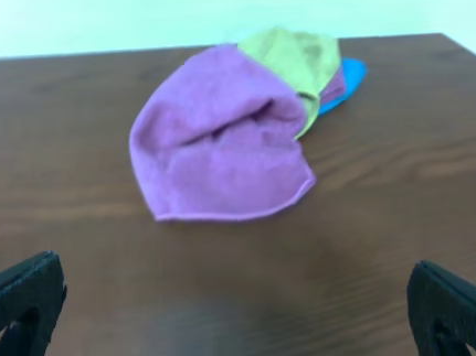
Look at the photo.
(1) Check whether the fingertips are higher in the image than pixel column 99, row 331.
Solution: Yes.
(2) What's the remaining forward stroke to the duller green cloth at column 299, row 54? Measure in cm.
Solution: 36.1 cm.
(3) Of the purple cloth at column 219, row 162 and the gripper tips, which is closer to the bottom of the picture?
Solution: The gripper tips.
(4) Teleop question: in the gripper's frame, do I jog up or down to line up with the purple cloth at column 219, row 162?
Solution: Down.
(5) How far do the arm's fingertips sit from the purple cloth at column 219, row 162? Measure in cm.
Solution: 23.2 cm.
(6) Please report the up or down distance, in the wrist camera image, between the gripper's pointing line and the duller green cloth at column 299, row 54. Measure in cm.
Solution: 0.5 cm up.
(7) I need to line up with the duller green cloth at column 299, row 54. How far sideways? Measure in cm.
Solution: 7.4 cm right.
